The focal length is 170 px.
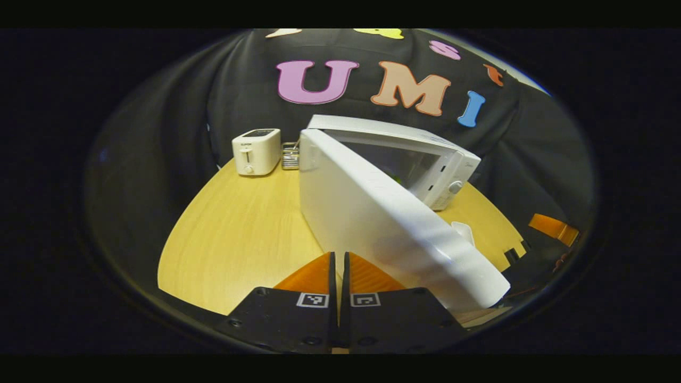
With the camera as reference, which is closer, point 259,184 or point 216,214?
point 216,214

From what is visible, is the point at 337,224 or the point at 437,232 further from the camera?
the point at 337,224

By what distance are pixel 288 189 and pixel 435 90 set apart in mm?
757

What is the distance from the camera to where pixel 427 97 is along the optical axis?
0.552 metres

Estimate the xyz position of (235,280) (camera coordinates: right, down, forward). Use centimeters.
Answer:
(-18.9, 17.7, 22.6)

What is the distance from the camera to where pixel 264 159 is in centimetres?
49.2

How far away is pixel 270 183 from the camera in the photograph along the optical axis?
498 millimetres

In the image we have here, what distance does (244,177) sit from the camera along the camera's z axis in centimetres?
50.5

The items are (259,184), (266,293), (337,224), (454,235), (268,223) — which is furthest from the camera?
(259,184)

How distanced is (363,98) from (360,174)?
0.584 m

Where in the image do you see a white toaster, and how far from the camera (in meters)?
[256, 151], 0.459 meters

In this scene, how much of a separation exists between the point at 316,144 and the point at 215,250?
1.022 feet

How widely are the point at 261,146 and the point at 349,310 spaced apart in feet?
1.700

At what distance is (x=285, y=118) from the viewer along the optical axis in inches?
24.10

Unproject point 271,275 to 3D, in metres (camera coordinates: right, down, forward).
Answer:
(-0.126, 0.166, 0.256)

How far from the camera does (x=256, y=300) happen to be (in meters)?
0.063

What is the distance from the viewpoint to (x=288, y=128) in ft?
2.099

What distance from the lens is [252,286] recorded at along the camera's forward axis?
22.7 centimetres
